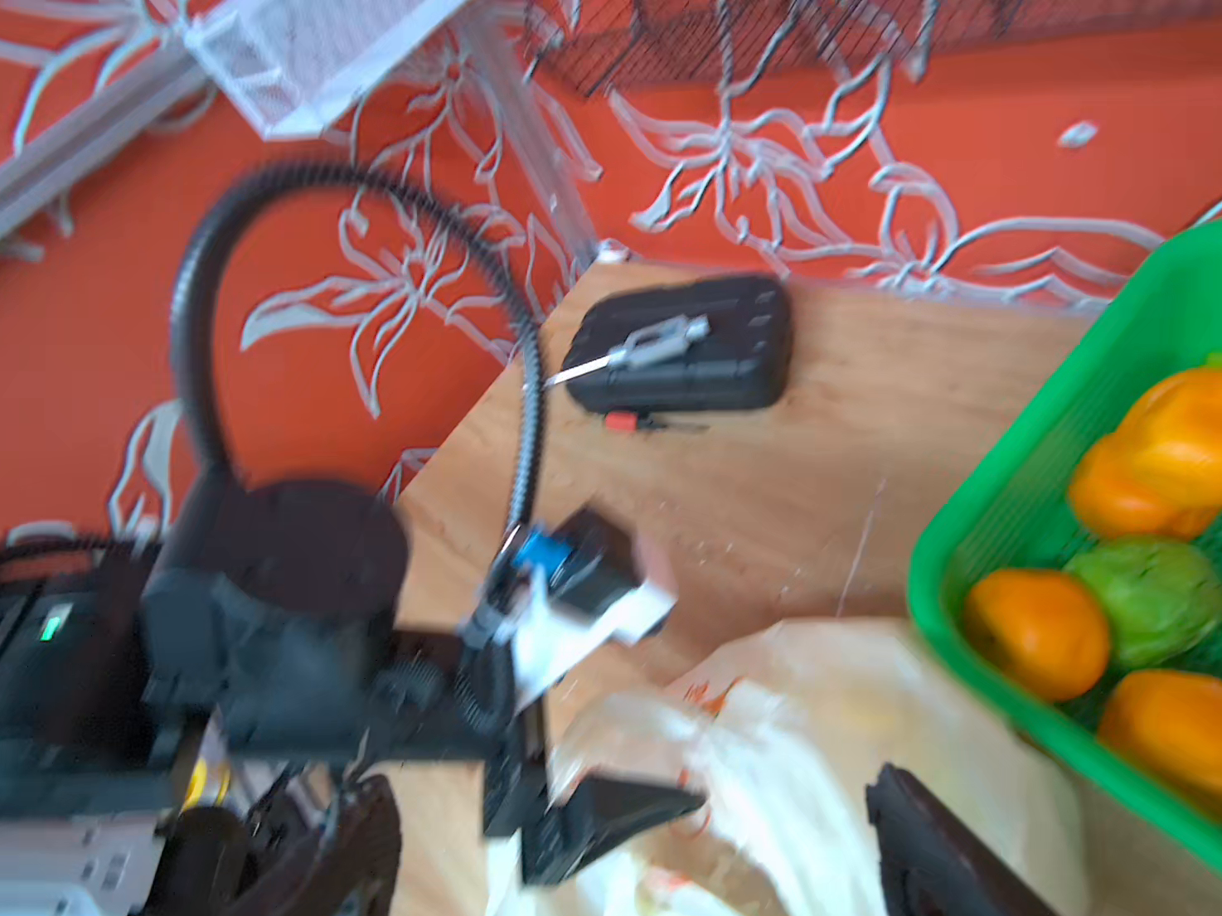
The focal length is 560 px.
Input: Horizontal direction for moving the plastic bag at (741, 899) to the orange at (1034, 623)? (left/right)
Output: right
Input: Hey, can you tell me if the green fruit at (1161, 592) is narrower than 4.2cm? Yes or no?
Output: no
Input: Relative to the plastic bag at (741, 899), which way is the green fruit at (1161, 592) in the photo: right or left?
Output: right
Input: To put the orange at (1034, 623) at the plastic bag at (741, 899), which way in the frame must it move? Answer with up or down.
Output: down
Input: As seen in the frame, should the plastic bag at (741, 899) be carried up or down to reach the green fruit at (1161, 592)?
Output: up
